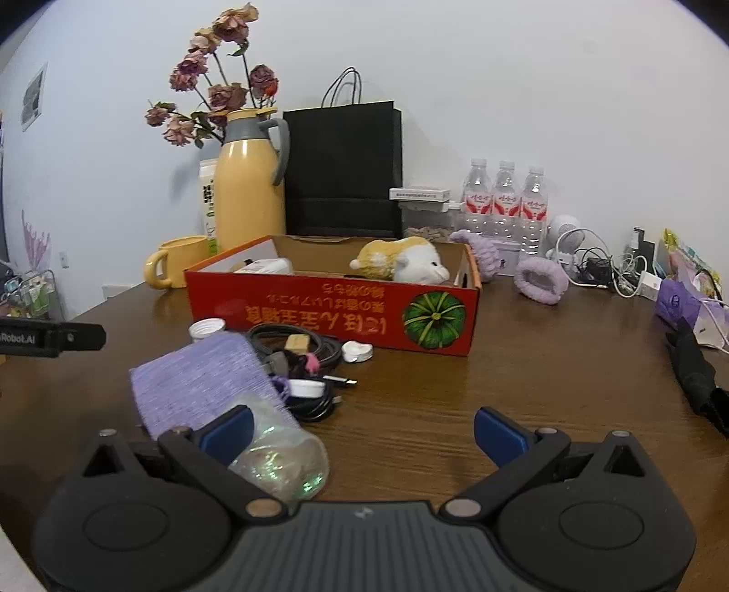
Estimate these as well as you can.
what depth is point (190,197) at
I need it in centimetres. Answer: Somewhere near 84.1 centimetres.
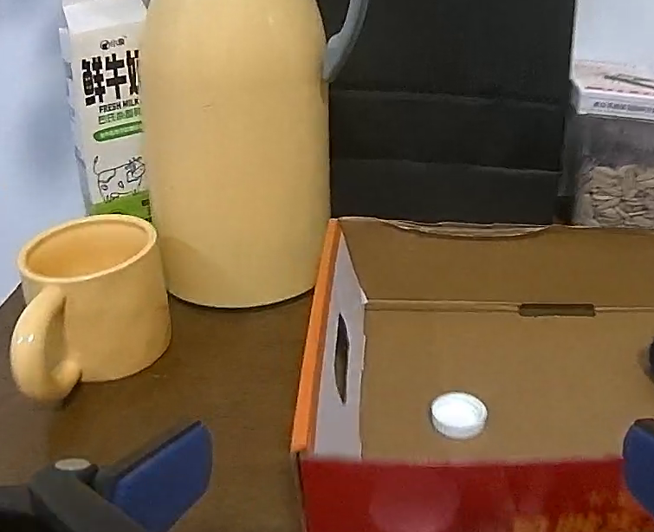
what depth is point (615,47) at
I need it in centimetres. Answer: Somewhere near 58.9 centimetres.
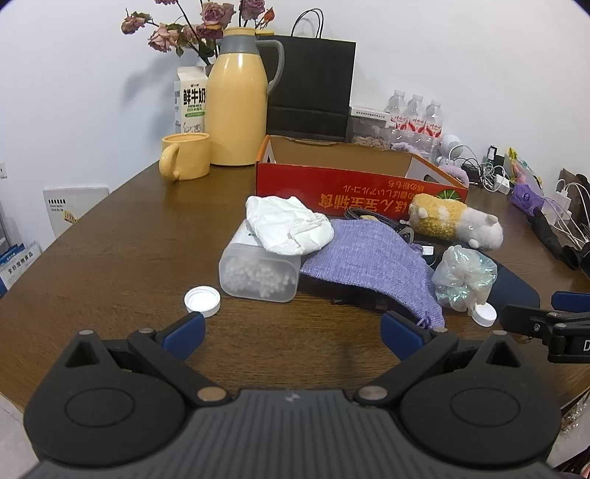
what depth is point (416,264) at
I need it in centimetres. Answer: Somewhere near 24.7 centimetres.
